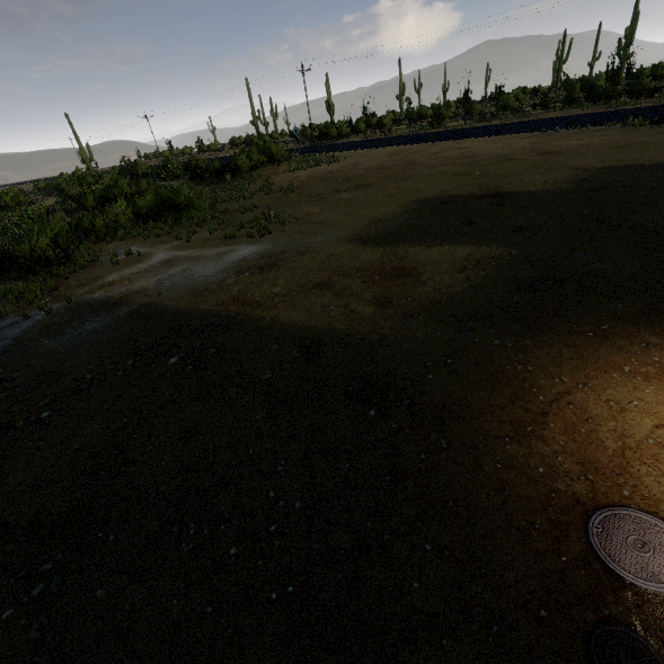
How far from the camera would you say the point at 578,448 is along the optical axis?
3525 millimetres

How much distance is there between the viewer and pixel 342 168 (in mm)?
23919

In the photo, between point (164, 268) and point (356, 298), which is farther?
point (164, 268)

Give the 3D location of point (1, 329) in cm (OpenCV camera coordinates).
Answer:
(-877, -6, 963)

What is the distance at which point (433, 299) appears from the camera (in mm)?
6955

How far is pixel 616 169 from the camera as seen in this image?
12.7 meters

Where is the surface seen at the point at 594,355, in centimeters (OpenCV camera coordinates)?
(342, 31, 467)

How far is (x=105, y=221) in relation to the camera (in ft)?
60.0

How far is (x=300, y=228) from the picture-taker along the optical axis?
13.4 m

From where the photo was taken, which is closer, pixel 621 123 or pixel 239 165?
pixel 621 123

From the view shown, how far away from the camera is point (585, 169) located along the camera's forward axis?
13.4 m

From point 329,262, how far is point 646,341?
22.1 ft

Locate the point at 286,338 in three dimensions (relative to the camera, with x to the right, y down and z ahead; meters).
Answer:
(-0.82, 0.13, 6.60)

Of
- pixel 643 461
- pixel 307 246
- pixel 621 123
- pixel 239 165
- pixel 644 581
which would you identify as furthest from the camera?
pixel 239 165

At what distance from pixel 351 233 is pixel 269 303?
15.3 ft

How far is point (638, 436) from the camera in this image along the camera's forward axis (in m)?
3.49

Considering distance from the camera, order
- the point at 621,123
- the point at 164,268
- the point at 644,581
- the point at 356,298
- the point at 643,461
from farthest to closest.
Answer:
the point at 621,123, the point at 164,268, the point at 356,298, the point at 643,461, the point at 644,581

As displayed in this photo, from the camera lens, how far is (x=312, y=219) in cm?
1423

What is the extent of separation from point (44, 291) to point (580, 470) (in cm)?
1505

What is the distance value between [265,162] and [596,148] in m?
22.4

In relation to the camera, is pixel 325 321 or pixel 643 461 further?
pixel 325 321

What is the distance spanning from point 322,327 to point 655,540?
5111 millimetres

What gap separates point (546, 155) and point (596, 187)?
6.92m
